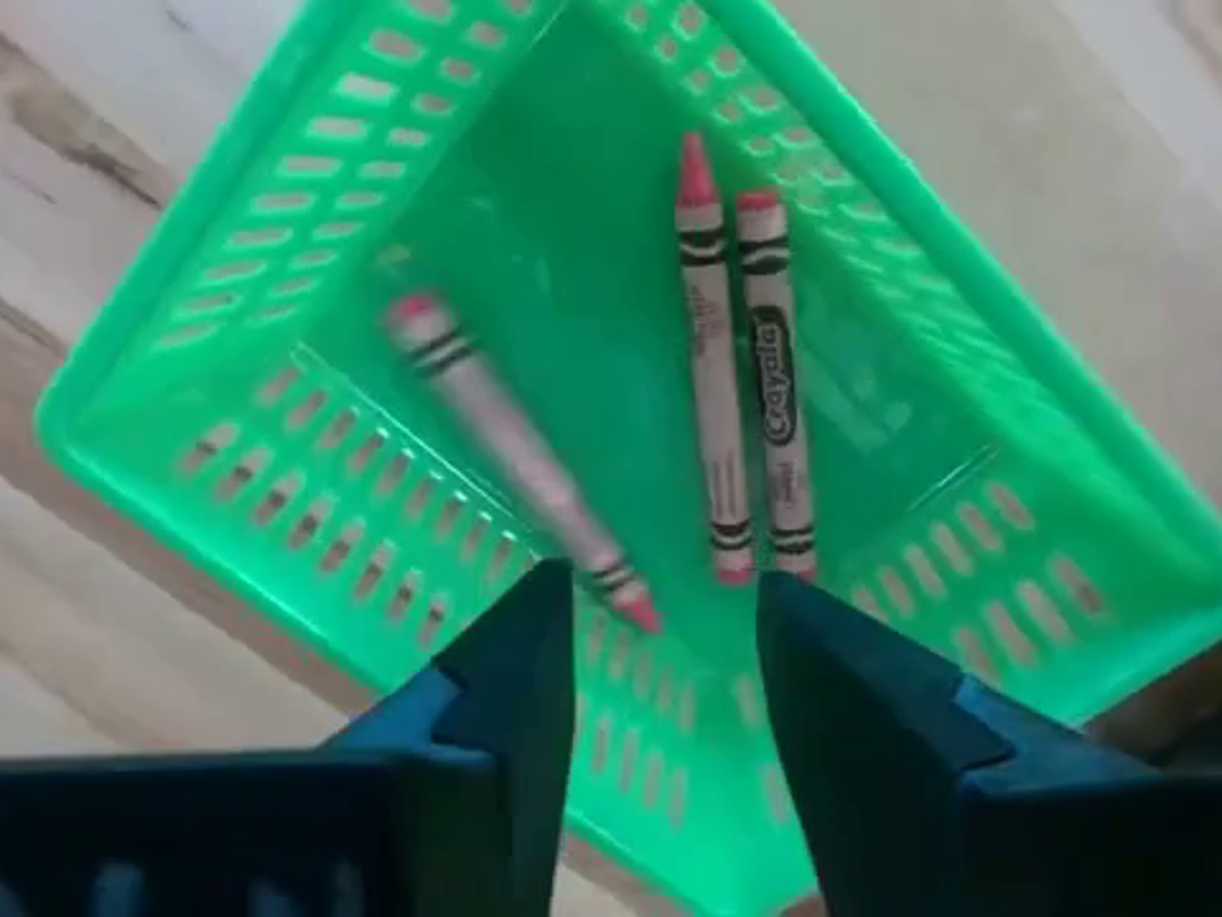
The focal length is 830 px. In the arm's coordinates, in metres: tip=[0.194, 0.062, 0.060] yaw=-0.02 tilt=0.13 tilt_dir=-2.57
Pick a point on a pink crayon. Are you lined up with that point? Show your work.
Pink crayon: pixel (703, 233)
Going straight down, the gripper lands at: (696, 424)
Offset right in the image ≈ 0.000 m
Offset up in the image ≈ 0.038 m
Image right, in the arm's axes = (cos(yaw), sin(yaw)) = (cos(-0.02), sin(-0.02)) = (1.000, -0.020)
Image up, in the arm's axes = (-sin(yaw), cos(yaw)) = (0.020, 1.000)
Move = offset right * image right + offset up * image up = 0.000 * (1.000, -0.020) + 0.038 * (0.020, 1.000) = (0.001, 0.038) m
New position = tip + move = (0.194, 0.062) + (0.001, 0.038) = (0.195, 0.100) m
Distance to move = sqrt(0.001^2 + 0.038^2) = 0.038 m
Lined up (within 0.02 m)? 0.038 >= 0.02, so no
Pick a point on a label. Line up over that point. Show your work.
Label: pixel (772, 329)
Going straight down, the gripper lands at: (696, 424)
Offset right in the image ≈ 0.014 m
Offset up in the image ≈ 0.019 m
Image right, in the arm's axes = (cos(yaw), sin(yaw)) = (cos(-0.02), sin(-0.02)) = (1.000, -0.020)
Image up, in the arm's axes = (-sin(yaw), cos(yaw)) = (0.020, 1.000)
Move = offset right * image right + offset up * image up = 0.014 * (1.000, -0.020) + 0.019 * (0.020, 1.000) = (0.014, 0.019) m
New position = tip + move = (0.194, 0.062) + (0.014, 0.019) = (0.208, 0.081) m
Distance to move = sqrt(0.014^2 + 0.019^2) = 0.024 m
Already lined up (within 0.02 m)? 0.024 >= 0.02, so no
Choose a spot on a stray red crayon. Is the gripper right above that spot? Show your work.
Stray red crayon: pixel (431, 340)
Going straight down, the gripper lands at: (696, 424)
Offset right in the image ≈ -0.053 m
Offset up in the image ≈ 0.016 m
Image right, in the arm's axes = (cos(yaw), sin(yaw)) = (cos(-0.02), sin(-0.02)) = (1.000, -0.020)
Image up, in the arm's axes = (-sin(yaw), cos(yaw)) = (0.020, 1.000)
Move = offset right * image right + offset up * image up = -0.053 * (1.000, -0.020) + 0.016 * (0.020, 1.000) = (-0.053, 0.017) m
New position = tip + move = (0.194, 0.062) + (-0.053, 0.017) = (0.141, 0.079) m
Distance to move = sqrt((-0.053)^2 + 0.017^2) = 0.056 m
Lined up (within 0.02 m)? 0.056 >= 0.02, so no
